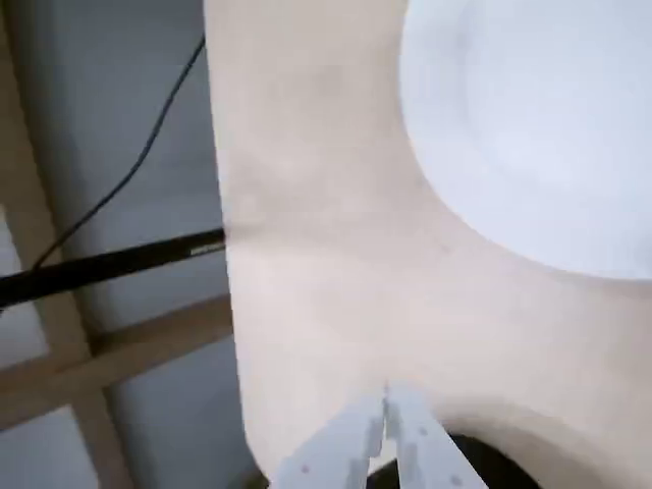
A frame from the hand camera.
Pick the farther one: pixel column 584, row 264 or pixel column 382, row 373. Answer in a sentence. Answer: I think pixel column 382, row 373.
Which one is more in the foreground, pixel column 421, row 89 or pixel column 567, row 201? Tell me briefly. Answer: Pixel column 567, row 201, it seems.
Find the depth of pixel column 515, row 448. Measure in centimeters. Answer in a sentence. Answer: I'd say 25.4 cm.
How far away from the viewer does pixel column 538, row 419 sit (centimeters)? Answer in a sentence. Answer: It's roughly 23.8 cm from the lens.
